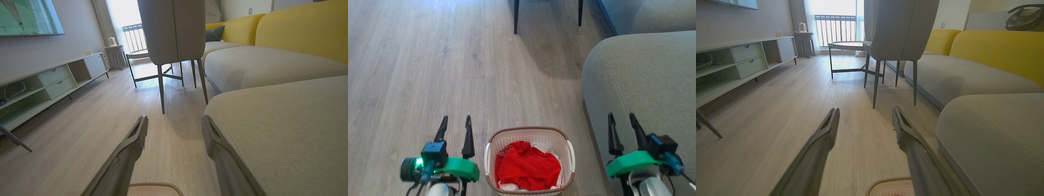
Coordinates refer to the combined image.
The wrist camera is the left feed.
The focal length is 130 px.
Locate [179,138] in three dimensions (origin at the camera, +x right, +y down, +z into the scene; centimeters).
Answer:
(3.7, 26.1, 84.7)

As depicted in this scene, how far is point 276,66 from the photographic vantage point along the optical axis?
2.260ft

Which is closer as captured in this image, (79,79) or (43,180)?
(43,180)

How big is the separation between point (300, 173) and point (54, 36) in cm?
298.4

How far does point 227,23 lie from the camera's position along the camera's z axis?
223.4cm

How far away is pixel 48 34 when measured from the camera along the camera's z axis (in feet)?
6.16

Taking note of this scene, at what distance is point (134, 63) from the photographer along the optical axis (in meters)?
3.80

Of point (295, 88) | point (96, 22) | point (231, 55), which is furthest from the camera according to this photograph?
point (96, 22)

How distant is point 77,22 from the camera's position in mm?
2612

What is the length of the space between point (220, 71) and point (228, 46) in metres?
0.78

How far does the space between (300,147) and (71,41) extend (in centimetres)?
319.0

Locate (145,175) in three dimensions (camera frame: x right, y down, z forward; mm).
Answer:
(-137, 387, 652)

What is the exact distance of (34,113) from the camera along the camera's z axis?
127.3cm

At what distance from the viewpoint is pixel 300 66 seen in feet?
2.10

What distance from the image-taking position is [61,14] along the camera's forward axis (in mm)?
2249

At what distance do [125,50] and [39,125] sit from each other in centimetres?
281.9

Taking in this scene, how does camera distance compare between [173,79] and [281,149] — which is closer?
[281,149]
